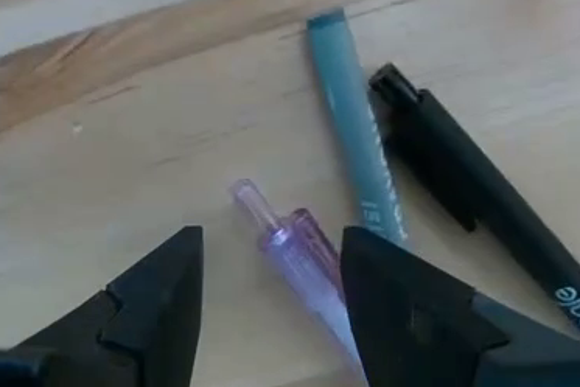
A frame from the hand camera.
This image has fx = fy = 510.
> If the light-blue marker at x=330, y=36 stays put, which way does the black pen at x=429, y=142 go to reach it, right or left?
left
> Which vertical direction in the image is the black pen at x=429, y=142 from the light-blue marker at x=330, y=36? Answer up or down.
down
